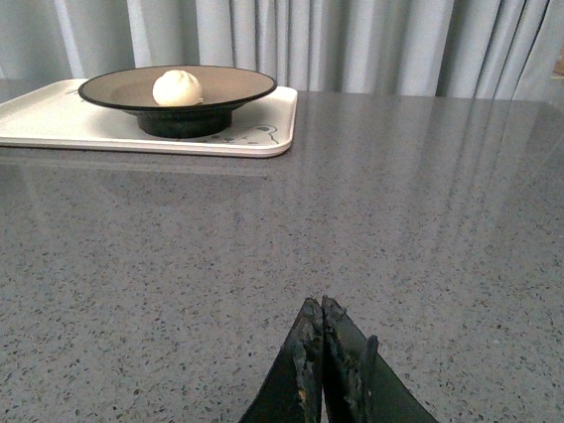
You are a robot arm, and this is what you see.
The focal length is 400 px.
Input: Need depth of the spot at pixel <68, 391> from the camera. (Unit: centimetres)
Output: ~17.1 cm
Input: In terms of distance from the camera, does the spot at pixel <150, 290> exceed the spot at pixel <411, 101>? True or false?
Output: false
Input: Is the spot at pixel <236, 399> at less than 9 cm from the camera? True or false?
Output: false
Input: Estimate how far the spot at pixel <65, 36> lies from the spot at pixel <68, 391> in the physical scene. (Unit: centimetres)
Output: ~66.5 cm
Input: Tell me the distance between the spot at pixel <495, 369> and the spot at pixel <411, 101>. (Unit: centimetres)
Output: ~53.1 cm
